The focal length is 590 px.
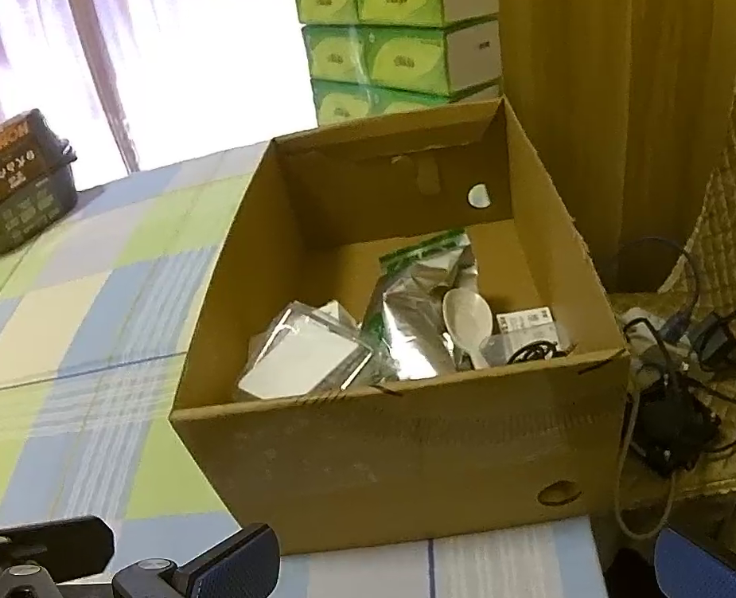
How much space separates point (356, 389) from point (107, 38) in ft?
5.351

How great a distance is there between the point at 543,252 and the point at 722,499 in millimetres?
444

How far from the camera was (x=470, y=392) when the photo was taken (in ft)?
0.808

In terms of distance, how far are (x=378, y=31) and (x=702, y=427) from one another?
61.3cm

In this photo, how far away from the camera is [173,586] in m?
0.084

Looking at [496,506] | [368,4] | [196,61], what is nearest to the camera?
[496,506]

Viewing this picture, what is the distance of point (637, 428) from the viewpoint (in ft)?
2.172

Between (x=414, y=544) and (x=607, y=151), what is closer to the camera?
(x=414, y=544)

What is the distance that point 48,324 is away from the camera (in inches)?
24.36

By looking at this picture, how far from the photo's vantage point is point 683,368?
711 mm

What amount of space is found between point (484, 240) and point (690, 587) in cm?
47.7

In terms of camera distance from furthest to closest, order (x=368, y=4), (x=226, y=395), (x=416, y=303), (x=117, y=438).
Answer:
(x=368, y=4), (x=117, y=438), (x=416, y=303), (x=226, y=395)

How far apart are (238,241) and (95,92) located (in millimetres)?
1451

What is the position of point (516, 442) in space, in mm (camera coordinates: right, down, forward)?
(68, 66, 266)

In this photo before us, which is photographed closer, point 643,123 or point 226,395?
point 226,395

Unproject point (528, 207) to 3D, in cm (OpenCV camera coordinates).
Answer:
(12.6, -7.5, 46.5)

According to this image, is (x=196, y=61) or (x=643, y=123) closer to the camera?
(x=643, y=123)

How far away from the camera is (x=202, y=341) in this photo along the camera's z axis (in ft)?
1.035

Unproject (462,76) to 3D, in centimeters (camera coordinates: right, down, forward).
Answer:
(9.7, -25.0, 63.2)

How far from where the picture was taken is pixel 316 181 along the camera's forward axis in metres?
0.545

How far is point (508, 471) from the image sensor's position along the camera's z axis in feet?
0.919

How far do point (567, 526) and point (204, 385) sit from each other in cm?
21.5

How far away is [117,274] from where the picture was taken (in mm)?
663
